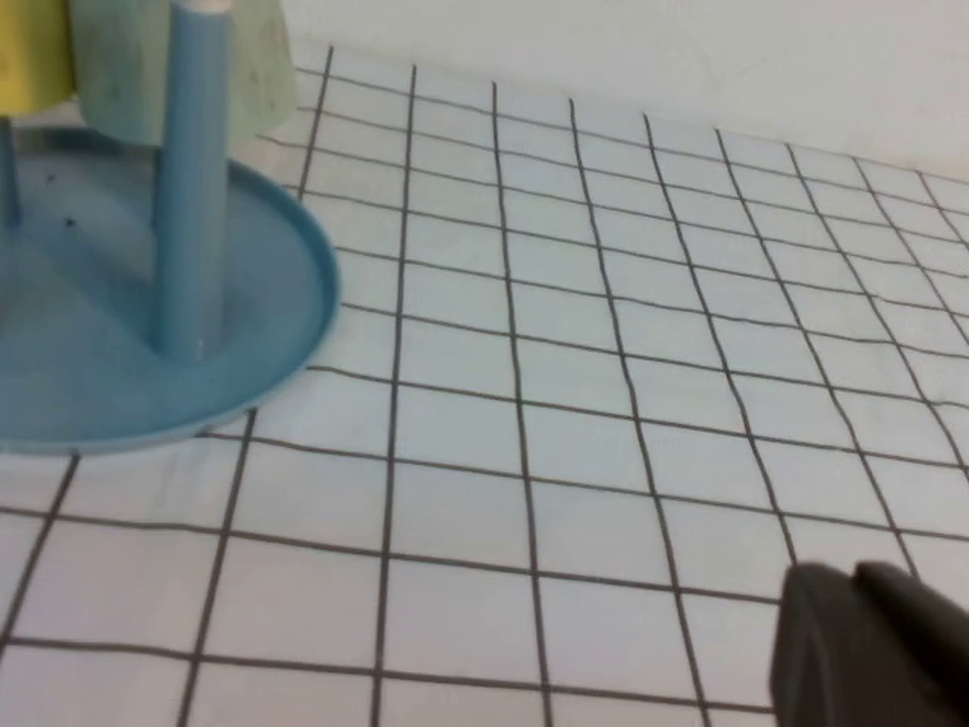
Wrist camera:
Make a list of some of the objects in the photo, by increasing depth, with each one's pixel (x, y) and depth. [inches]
- green cup: [120, 47]; 11.6 in
- blue mug rack: [147, 296]; 13.5 in

